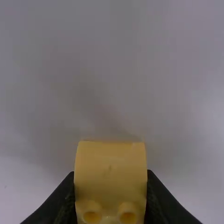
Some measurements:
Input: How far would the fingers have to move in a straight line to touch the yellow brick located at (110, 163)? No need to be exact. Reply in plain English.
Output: roughly 2 centimeters
